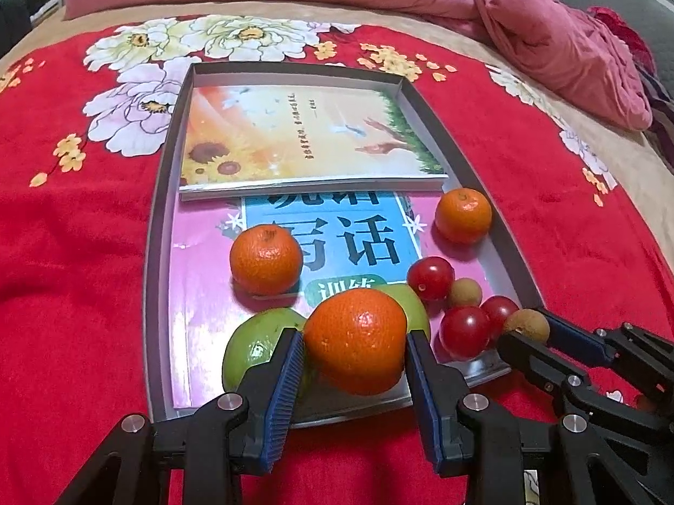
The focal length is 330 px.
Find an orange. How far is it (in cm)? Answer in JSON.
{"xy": [356, 342], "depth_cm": 10.7}
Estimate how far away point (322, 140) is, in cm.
25.5
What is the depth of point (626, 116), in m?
0.57
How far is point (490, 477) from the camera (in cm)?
5.3
